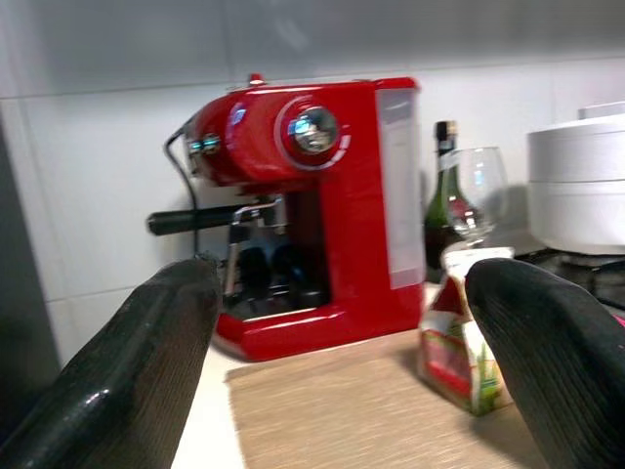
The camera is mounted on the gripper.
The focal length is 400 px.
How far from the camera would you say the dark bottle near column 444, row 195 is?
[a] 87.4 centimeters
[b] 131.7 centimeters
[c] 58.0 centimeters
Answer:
c
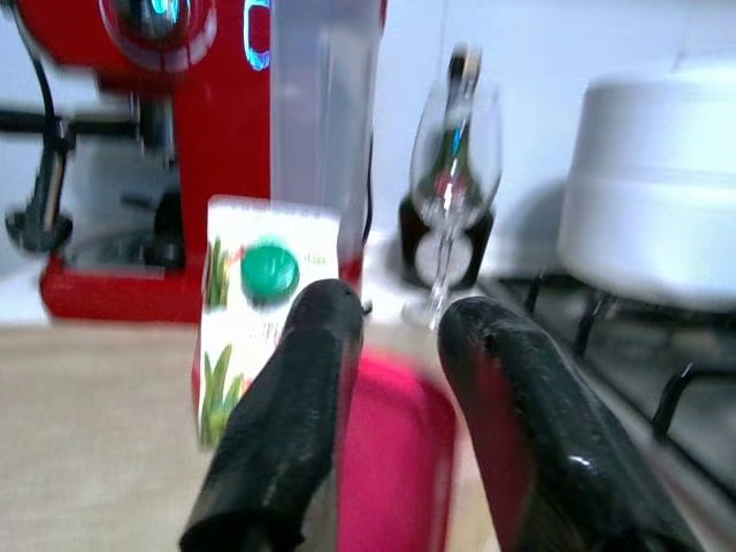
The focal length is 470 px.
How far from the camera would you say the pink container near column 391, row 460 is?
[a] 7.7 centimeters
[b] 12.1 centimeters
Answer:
b
